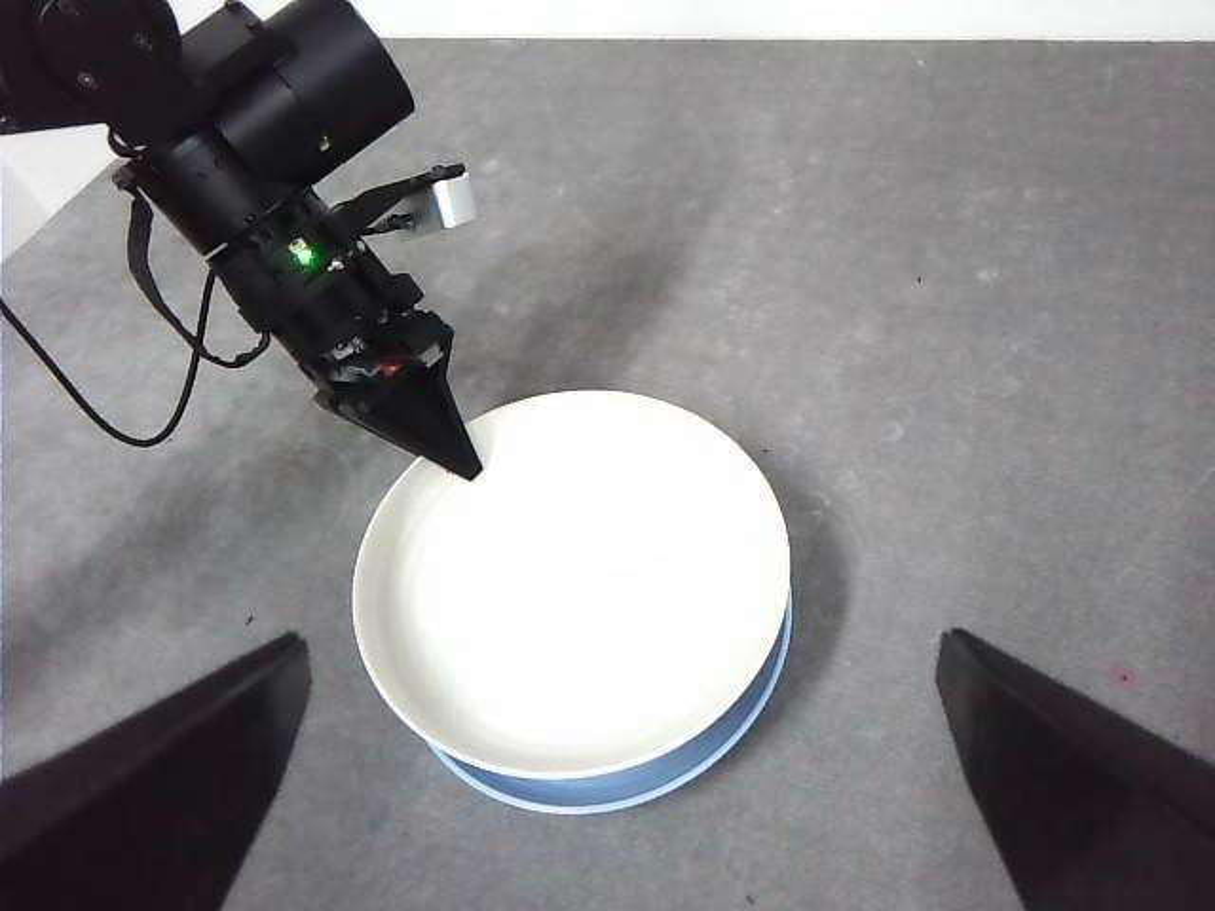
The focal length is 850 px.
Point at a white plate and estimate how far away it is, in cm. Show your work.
Location: (566, 612)
Endpoints: (354, 584), (788, 584)
Size in the image = 788 - 354 = 434 px
Physical size: about 20.0 cm
Distance = focal length * physical size / size in the image = 850 * 20.0 / 434 = 39.2 cm
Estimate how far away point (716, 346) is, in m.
0.550
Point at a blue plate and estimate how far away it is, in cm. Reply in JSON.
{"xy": [621, 788], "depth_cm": 36.3}
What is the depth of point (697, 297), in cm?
58.1
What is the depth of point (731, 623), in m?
0.389
